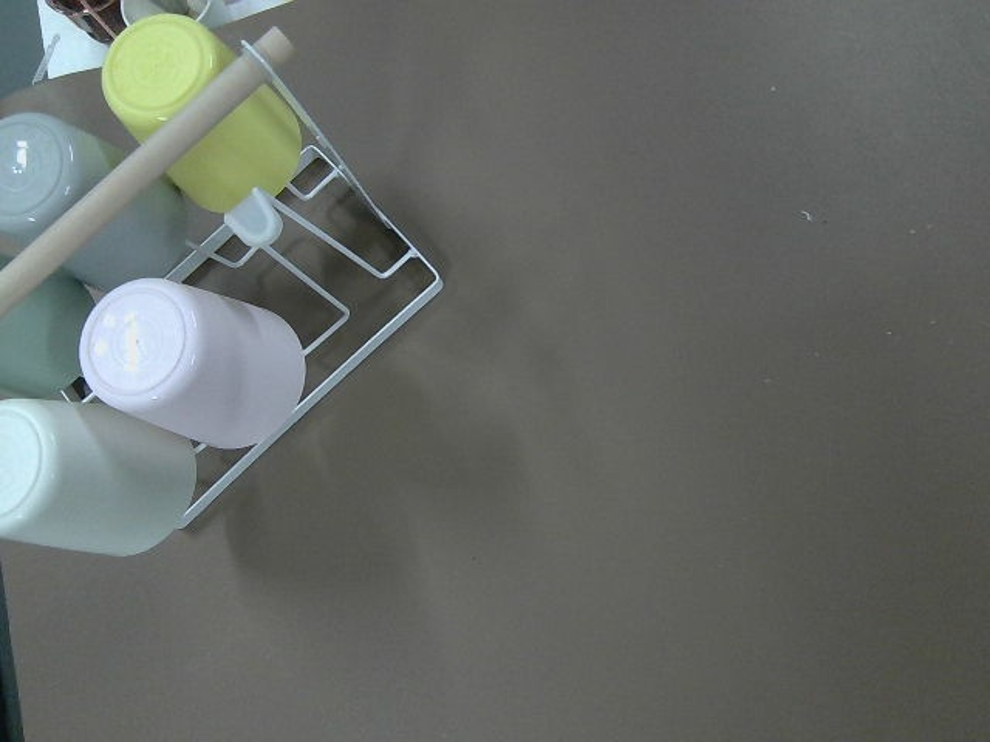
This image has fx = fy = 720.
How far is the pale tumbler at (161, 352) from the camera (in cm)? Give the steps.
Actual span ≈ 10.0 cm
Edges: (84, 328), (299, 396)
Span in pixels = √((299 − 84)² + (396 − 328)²) = 225 px
Distance = focal length × actual span / span in pixels = 720 × 10.0 / 225 = 32.0 cm
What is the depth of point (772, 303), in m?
0.426
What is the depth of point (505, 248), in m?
0.454
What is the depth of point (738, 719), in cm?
38.5
